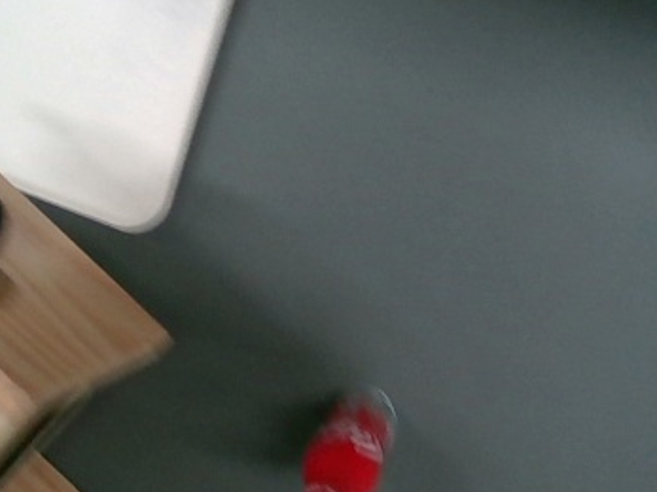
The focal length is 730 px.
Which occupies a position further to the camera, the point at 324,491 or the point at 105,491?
the point at 105,491

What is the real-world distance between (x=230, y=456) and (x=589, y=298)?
333 millimetres

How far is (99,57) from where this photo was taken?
0.616 meters

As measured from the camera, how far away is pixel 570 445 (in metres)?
0.581

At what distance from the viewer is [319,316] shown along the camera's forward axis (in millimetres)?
608

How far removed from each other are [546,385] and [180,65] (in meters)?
0.394

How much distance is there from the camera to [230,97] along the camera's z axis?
23.64 inches

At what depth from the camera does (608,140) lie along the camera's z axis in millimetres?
549

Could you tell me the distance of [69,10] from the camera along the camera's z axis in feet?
2.022

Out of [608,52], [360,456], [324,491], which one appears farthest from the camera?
[608,52]

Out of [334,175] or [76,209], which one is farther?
[76,209]

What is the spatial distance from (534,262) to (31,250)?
36.4cm

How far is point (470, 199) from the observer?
0.574 m

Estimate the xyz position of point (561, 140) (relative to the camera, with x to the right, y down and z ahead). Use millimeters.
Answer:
(180, -81, 556)

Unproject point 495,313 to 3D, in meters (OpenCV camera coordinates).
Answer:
(0.135, 0.054, 0.580)

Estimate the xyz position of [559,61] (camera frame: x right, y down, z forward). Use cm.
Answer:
(17.6, -14.1, 55.0)

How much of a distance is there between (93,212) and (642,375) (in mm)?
473

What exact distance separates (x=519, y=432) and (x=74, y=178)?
42.9 centimetres

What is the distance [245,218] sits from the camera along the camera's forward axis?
610mm

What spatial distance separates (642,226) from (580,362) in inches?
4.68

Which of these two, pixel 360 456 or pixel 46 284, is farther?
pixel 360 456

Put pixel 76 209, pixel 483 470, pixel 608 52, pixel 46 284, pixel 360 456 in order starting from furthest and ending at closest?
1. pixel 76 209
2. pixel 483 470
3. pixel 608 52
4. pixel 360 456
5. pixel 46 284

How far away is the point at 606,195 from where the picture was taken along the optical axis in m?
0.554
